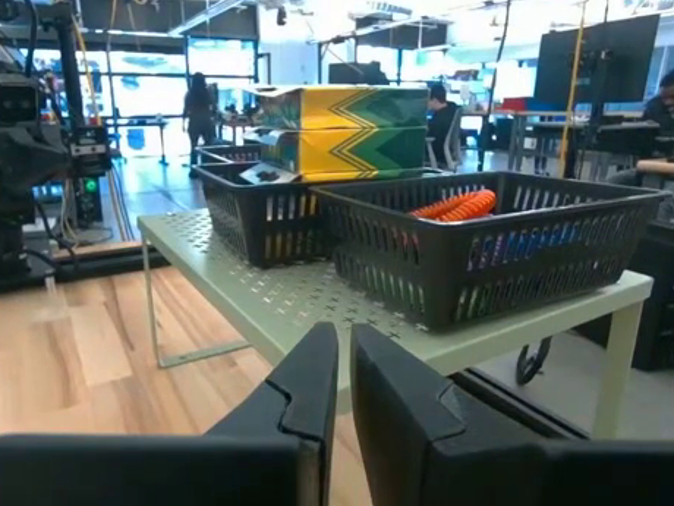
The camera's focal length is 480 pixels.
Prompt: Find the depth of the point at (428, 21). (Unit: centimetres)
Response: about 415.9 centimetres

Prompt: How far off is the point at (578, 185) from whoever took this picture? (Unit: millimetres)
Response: about 289 millimetres

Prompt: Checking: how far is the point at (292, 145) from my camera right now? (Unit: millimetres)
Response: about 296 millimetres

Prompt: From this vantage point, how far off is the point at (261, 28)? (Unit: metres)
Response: about 4.164 metres

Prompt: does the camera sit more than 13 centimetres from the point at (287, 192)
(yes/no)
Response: yes

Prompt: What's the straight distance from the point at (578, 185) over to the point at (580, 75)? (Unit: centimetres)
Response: about 299.7 centimetres

